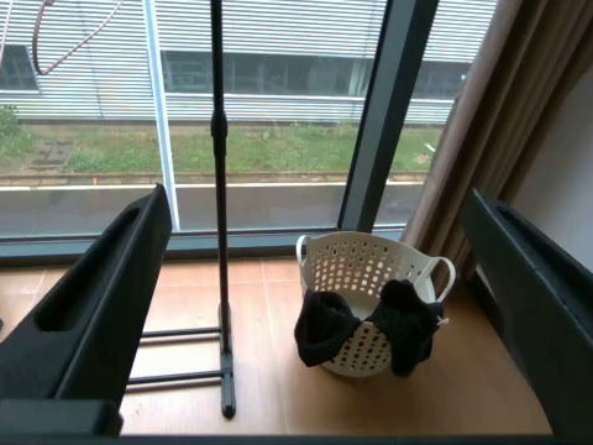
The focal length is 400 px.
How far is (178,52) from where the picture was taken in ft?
3.726

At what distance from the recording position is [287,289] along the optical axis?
1333 mm

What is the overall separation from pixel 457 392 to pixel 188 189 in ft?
3.422

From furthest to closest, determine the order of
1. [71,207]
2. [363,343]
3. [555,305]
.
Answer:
[71,207] > [363,343] > [555,305]

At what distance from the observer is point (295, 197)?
1.504 m

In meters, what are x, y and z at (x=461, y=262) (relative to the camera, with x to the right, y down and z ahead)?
(0.574, 0.140, 1.405)

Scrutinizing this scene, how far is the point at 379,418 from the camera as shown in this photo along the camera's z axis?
3.342 feet

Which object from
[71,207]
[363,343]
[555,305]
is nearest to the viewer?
[555,305]

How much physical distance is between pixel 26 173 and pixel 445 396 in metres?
1.405

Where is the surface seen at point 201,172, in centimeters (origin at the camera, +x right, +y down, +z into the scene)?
(-32.2, -17.0, 135.7)

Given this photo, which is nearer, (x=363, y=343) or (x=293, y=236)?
(x=363, y=343)

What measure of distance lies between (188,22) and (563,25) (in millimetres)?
935

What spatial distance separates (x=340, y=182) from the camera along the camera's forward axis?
1.518 metres

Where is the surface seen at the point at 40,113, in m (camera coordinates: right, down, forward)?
(-0.744, -0.318, 1.135)

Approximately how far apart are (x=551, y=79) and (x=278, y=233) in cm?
97.1

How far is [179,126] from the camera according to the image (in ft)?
4.108

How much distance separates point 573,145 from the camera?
110.2 cm

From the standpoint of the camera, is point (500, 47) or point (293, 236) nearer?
point (500, 47)

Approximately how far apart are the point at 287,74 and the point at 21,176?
89.1cm

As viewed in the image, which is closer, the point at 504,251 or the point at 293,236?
the point at 504,251

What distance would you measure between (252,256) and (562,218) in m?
0.974

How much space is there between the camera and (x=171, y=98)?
1196 millimetres

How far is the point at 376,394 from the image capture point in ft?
3.497
